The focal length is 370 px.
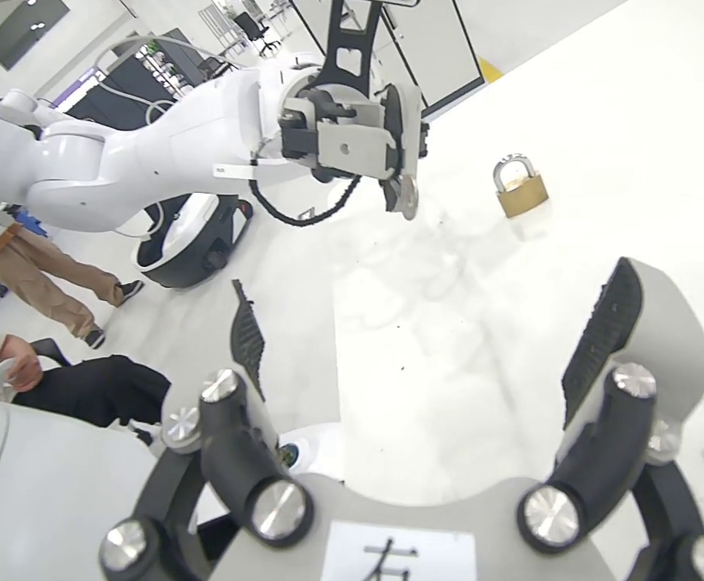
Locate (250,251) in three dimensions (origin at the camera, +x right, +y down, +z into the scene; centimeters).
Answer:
(-68.2, -28.1, 273.7)

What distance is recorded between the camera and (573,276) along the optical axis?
0.27 meters

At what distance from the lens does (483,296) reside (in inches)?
12.38

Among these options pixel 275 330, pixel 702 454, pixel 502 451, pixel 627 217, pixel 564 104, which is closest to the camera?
pixel 702 454

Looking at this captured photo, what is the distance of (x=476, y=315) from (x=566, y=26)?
2.53 metres

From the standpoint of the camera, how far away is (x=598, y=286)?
9.96 inches

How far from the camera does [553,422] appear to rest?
22.6 cm

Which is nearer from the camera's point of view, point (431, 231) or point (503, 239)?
point (503, 239)

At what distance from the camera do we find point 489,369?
0.902ft

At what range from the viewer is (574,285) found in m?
0.27

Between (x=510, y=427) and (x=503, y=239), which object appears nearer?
(x=510, y=427)

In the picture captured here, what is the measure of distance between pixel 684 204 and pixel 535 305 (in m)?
0.14

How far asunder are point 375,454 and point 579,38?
0.59 meters

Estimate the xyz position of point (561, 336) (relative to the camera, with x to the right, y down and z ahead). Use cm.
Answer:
(15.5, 3.4, 25.1)

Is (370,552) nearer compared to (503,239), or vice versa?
(370,552)

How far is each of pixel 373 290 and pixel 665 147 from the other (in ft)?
1.02

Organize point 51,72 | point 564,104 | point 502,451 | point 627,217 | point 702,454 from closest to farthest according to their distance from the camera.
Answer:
point 702,454, point 502,451, point 627,217, point 564,104, point 51,72

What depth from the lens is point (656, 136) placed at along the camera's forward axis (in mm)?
289

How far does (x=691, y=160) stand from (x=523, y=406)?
24.9 centimetres

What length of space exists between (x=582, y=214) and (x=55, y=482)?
0.49 metres

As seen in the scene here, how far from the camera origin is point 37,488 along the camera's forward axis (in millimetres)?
306

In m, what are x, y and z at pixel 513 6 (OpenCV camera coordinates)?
(1.248, -2.205, 2.509)

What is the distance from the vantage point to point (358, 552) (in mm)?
58
